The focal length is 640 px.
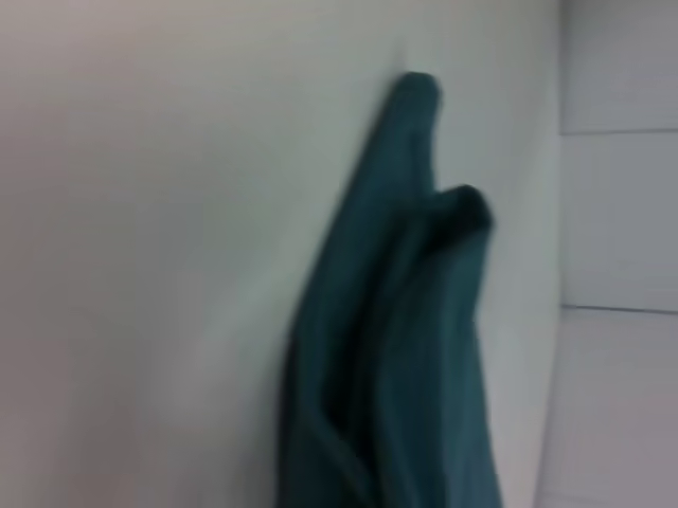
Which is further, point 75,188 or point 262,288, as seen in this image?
point 262,288

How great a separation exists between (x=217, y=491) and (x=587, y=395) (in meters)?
1.007

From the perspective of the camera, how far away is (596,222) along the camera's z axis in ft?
3.450

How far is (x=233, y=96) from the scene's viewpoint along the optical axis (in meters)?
0.155

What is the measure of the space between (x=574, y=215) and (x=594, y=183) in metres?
0.068

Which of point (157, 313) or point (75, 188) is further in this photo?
point (157, 313)

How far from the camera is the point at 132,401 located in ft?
0.424

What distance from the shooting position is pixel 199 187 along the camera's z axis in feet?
0.475

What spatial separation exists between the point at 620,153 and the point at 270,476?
919 millimetres

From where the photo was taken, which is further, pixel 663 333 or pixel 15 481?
pixel 663 333

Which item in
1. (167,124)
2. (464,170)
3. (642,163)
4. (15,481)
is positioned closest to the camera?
(15,481)

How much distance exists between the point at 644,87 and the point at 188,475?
0.911m

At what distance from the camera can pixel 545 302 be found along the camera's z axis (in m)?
0.873

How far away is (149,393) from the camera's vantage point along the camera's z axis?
0.439 ft

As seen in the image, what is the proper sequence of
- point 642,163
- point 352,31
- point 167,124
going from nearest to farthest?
point 167,124 < point 352,31 < point 642,163

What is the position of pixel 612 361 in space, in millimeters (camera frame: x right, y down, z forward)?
(465, 172, 1079)

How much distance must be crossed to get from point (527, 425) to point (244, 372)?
648 millimetres

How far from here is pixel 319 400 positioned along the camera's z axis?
205 millimetres

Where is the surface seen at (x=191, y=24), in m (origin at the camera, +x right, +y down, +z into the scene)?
(-0.030, -0.050, 0.139)

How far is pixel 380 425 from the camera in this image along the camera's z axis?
8.35 inches

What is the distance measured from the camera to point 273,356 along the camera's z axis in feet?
0.594

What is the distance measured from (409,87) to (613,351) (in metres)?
0.965

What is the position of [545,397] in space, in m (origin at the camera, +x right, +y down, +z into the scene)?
(0.307, 0.201, 0.935)
